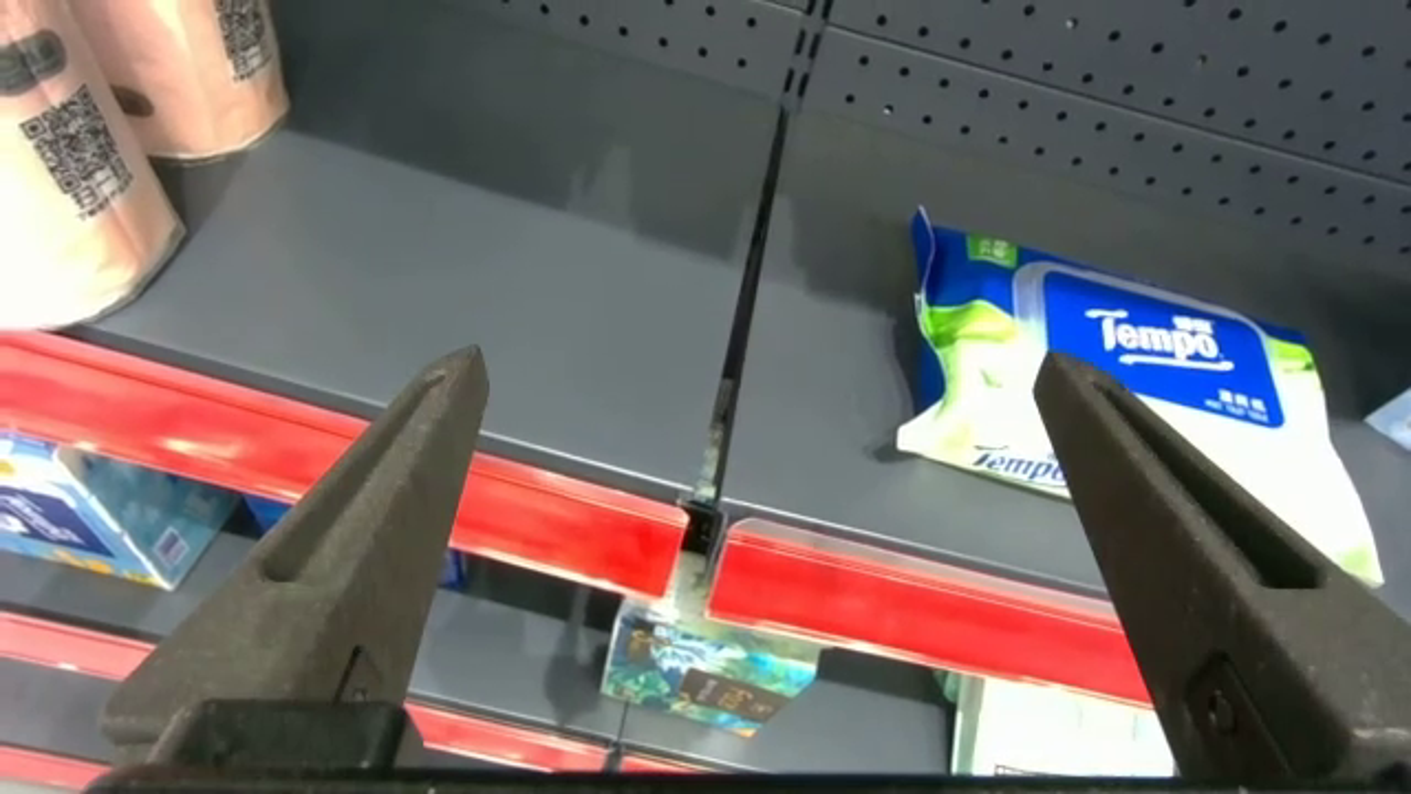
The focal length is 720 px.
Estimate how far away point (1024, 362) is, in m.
0.279
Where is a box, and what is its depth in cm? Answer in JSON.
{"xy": [111, 517], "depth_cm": 51.0}
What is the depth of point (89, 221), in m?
0.240
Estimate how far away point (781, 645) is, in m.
0.466
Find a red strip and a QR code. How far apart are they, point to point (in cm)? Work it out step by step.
Red strip: at (825, 587), depth ≈ 27.4 cm
QR code: at (71, 135), depth ≈ 22.5 cm
Gap in the image plane ≈ 29.0 cm
Depth gap = 27.4 - 22.5 = 4.9 cm
Total distance = √(gap in the image plane² + depth gap²) = √(29.0² + 4.9²) = 29.4 cm
